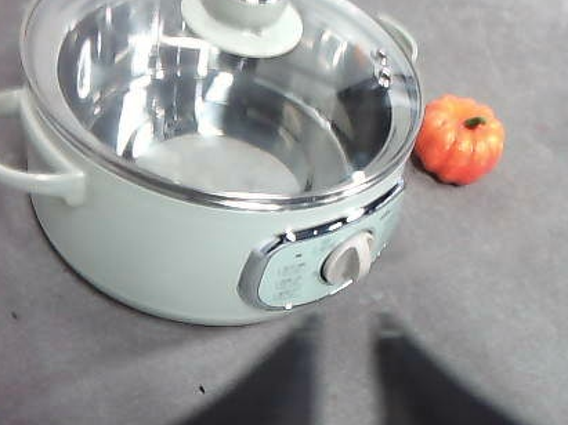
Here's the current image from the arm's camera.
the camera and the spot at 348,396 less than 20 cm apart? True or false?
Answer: False
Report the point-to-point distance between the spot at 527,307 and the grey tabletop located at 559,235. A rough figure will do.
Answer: 10 cm
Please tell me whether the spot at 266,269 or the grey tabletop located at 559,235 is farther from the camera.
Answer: The grey tabletop located at 559,235
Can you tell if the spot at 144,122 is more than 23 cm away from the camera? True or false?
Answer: True
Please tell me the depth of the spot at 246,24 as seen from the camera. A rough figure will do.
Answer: 36 cm
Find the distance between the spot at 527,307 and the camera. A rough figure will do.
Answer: 49 cm
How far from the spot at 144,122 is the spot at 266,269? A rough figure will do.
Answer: 20 cm
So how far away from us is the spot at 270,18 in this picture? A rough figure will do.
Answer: 36 cm
